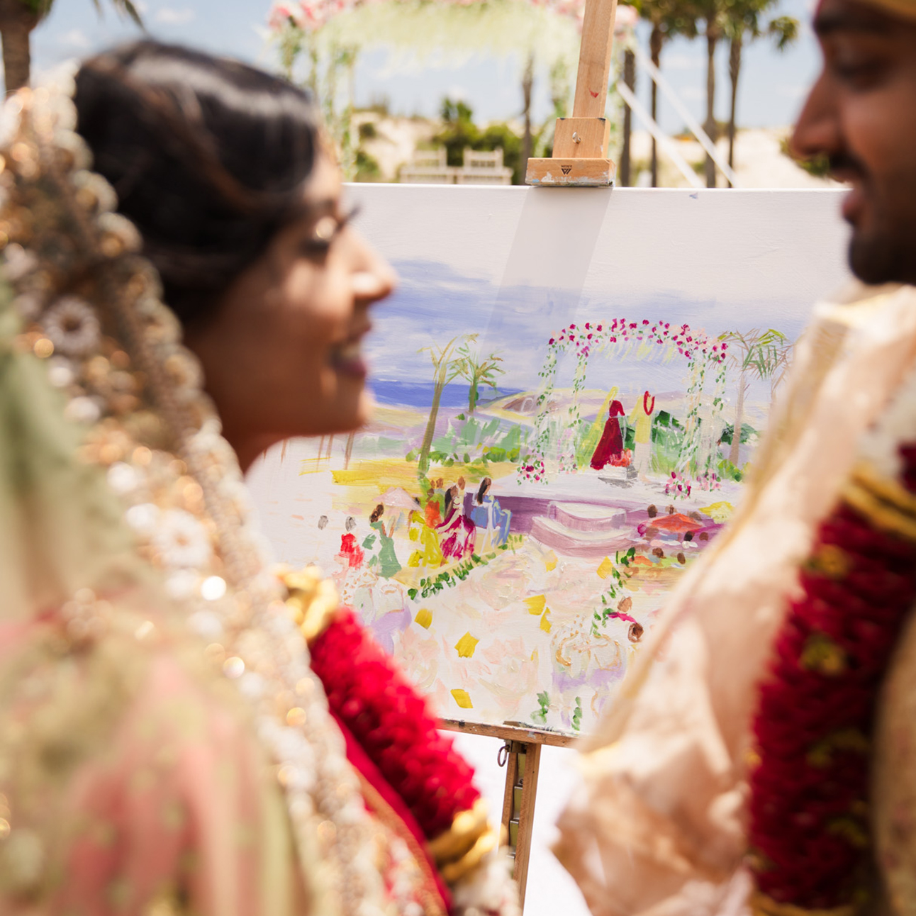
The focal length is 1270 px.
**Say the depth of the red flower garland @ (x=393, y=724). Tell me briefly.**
Around 0.81 m.

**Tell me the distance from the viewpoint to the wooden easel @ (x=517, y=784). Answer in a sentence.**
It's about 1.34 m away.

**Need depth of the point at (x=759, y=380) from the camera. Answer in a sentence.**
Its depth is about 1.38 m.

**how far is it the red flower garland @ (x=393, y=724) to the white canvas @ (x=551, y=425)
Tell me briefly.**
Estimated: 0.65 m.

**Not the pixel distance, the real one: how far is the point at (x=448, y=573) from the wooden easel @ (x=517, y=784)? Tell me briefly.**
About 0.24 m apart.

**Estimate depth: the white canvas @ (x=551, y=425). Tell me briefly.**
Maybe 1.42 m.

